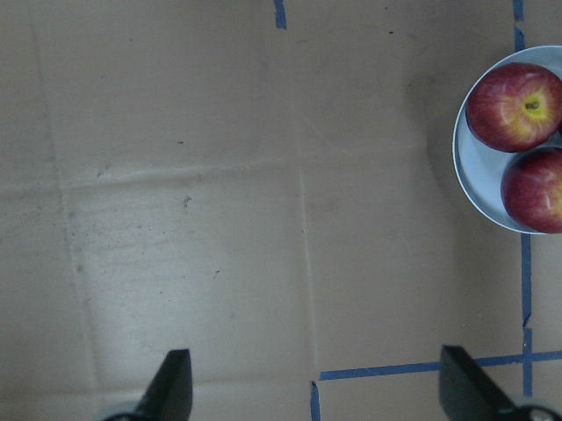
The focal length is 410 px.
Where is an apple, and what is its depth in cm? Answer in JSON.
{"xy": [514, 105], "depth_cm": 34.2}
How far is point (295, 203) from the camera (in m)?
0.427
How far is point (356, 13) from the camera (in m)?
0.401
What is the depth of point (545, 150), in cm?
37.6
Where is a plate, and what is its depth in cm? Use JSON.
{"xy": [480, 164], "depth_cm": 41.1}
